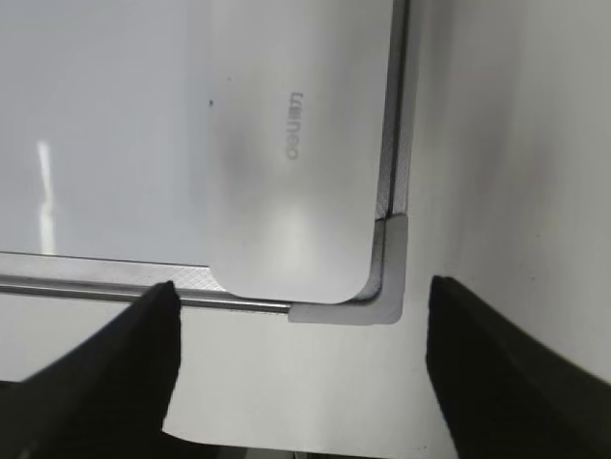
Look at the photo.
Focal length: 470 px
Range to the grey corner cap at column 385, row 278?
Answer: 193 mm.
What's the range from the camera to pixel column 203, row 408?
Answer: 232 mm.
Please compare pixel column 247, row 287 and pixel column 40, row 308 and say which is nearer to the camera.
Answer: Pixel column 247, row 287.
